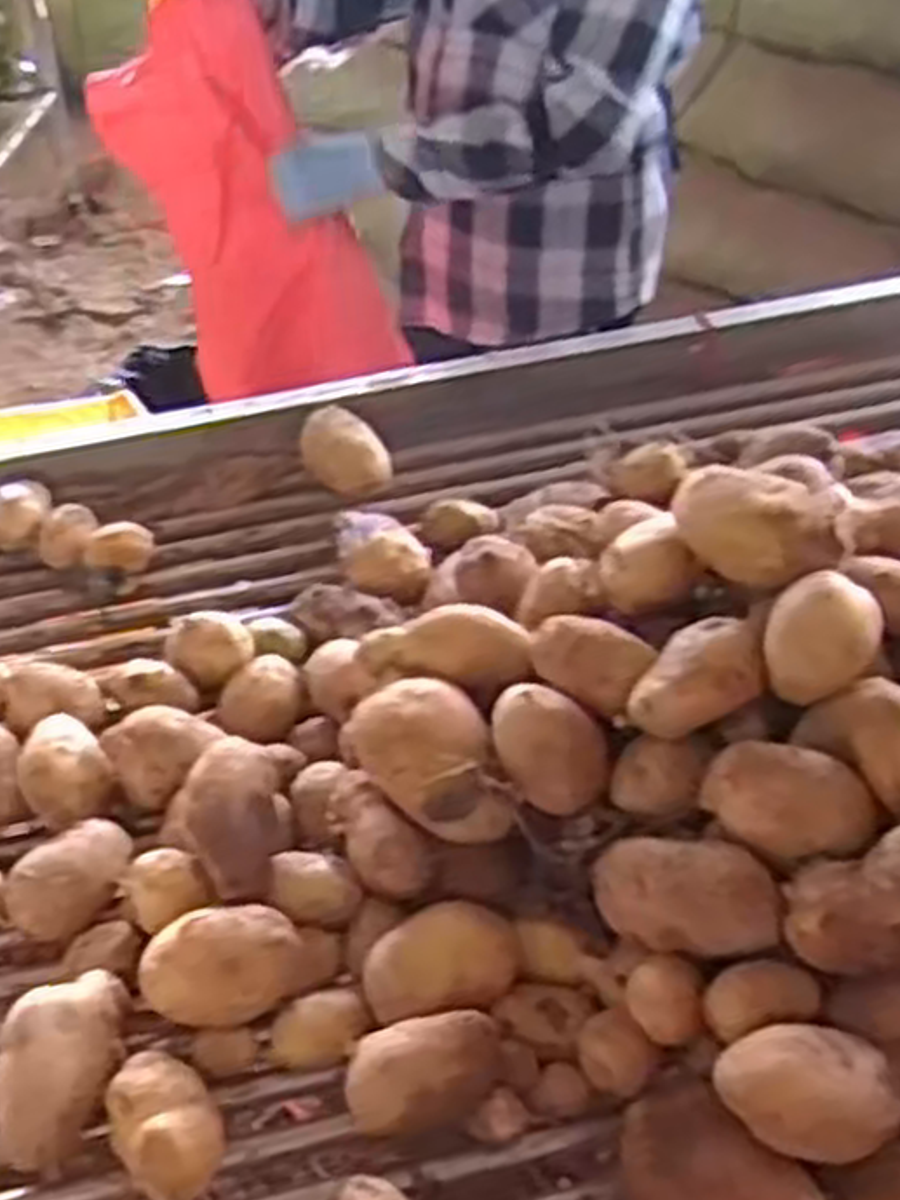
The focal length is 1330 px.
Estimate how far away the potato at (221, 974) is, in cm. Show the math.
Edge pixels: (137, 968), (305, 968)
True span ~ 9.1 cm
Apparent span = 305 - 137 = 168 px
Depth = focal length * true span / apparent span = 1330 * 9.1 / 168 = 72.0 cm
